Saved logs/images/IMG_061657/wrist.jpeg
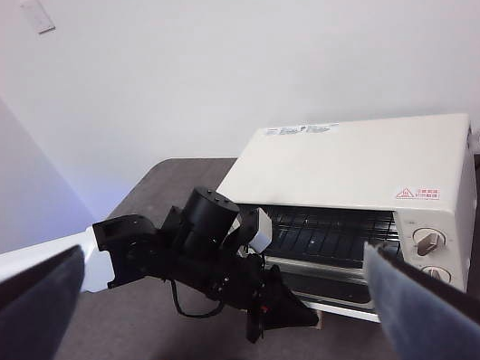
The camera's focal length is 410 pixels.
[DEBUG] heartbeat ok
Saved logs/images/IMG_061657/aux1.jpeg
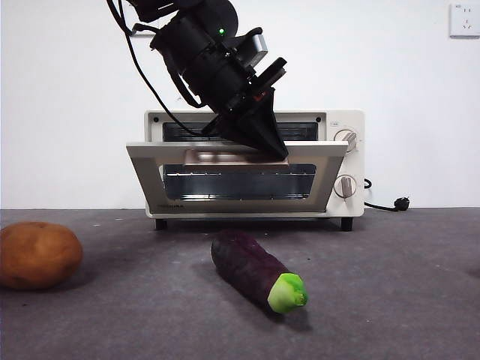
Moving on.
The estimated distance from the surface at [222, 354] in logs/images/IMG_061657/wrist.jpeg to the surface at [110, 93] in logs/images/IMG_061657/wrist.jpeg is 837mm.
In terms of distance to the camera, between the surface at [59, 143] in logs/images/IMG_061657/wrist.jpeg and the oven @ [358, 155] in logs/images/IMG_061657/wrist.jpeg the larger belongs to the surface at [59, 143] in logs/images/IMG_061657/wrist.jpeg.
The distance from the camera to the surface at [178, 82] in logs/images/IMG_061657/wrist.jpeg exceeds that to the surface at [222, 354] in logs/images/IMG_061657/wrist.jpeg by 381mm.
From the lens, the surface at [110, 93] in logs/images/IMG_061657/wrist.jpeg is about 1203mm away.
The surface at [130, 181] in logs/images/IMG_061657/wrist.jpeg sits 1495mm from the camera.
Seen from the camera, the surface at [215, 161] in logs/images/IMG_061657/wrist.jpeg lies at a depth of 1177mm.
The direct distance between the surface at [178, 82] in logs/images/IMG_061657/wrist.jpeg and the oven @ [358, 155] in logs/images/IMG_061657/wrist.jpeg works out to 592mm.
